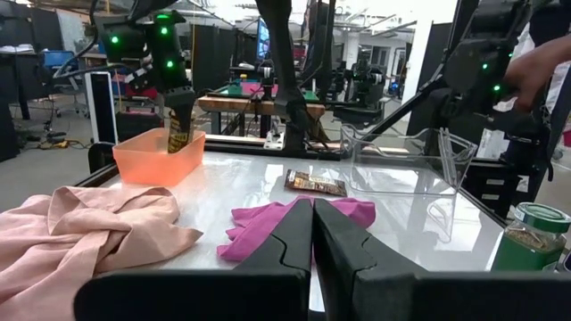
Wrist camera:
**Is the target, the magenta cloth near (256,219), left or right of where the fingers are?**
left

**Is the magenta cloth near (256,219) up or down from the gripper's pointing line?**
down

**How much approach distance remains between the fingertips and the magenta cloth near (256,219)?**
9.6 in

